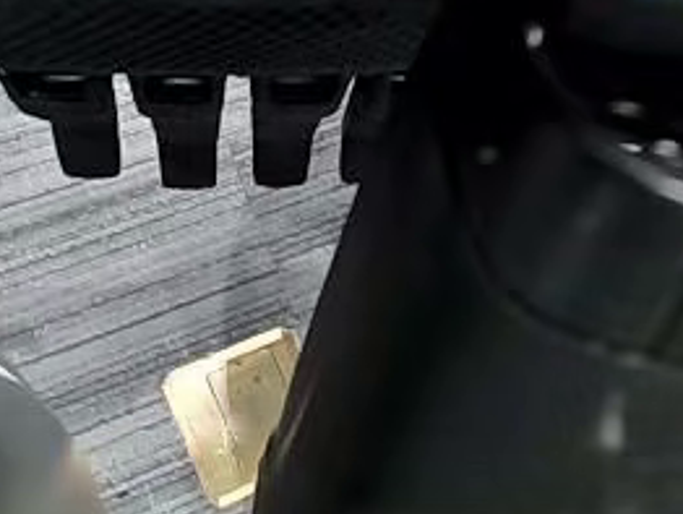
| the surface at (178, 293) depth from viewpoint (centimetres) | 61.9 |
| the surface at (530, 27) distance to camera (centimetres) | 5.3 |
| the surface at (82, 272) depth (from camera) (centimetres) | 59.7 |
